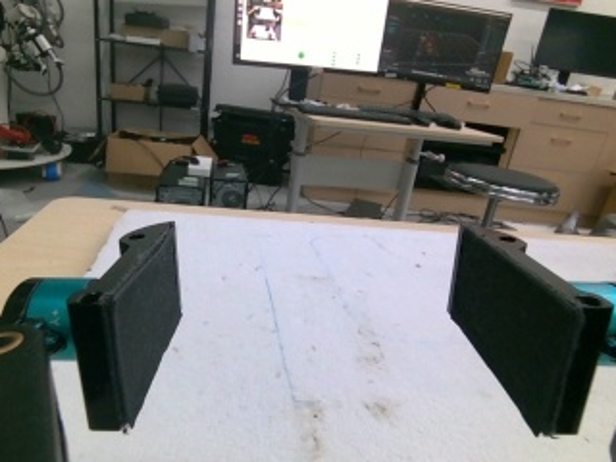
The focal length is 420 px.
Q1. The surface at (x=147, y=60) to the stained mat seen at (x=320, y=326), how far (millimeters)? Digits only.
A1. 3081

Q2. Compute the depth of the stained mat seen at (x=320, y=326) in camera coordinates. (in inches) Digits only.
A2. 10.9

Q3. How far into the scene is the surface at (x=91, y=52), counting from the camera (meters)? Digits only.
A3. 2.679

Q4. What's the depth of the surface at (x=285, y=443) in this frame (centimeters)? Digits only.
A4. 18.5

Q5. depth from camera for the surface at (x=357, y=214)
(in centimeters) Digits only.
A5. 242.3

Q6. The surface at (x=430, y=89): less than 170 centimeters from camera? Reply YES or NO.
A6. NO

